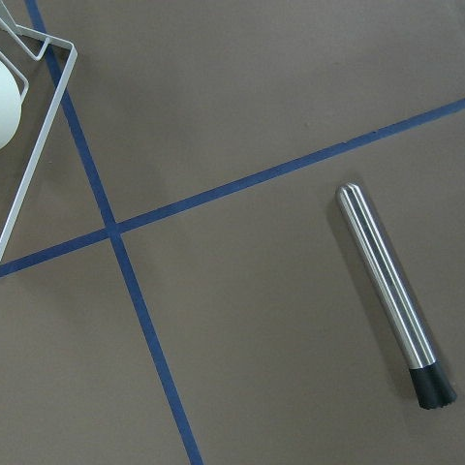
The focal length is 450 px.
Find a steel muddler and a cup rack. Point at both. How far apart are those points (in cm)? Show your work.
Steel muddler: at (394, 295), depth: about 40.6 cm
Cup rack: at (32, 167), depth: about 40.6 cm
Offset in the image plane: about 34.7 cm
Depth offset = 40.6 - 40.6 = 0.0 cm
Total distance = sqrt(offset in the image plane^2 + depth offset^2) = sqrt(34.7^2 + 0.0^2) = 34.7 cm
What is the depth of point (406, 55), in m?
0.45
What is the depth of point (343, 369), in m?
0.41
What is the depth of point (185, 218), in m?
0.41
